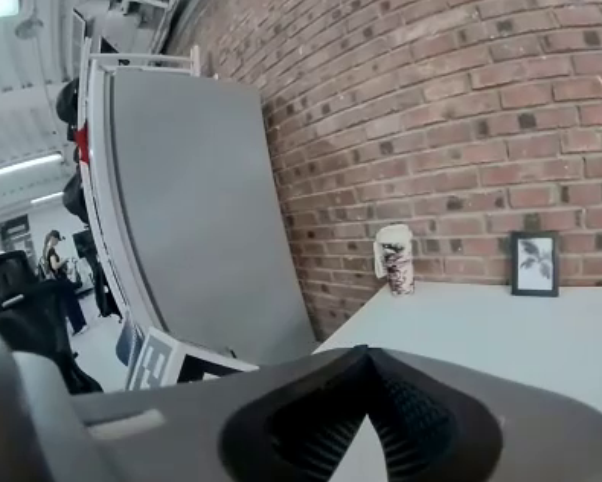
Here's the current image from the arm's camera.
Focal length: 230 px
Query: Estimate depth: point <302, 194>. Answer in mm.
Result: 868 millimeters
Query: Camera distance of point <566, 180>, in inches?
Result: 10.7 inches
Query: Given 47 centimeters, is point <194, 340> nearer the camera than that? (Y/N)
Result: N
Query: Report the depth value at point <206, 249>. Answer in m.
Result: 0.689 meters
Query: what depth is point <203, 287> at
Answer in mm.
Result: 680 millimeters
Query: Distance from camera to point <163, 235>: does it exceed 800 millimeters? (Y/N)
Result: N
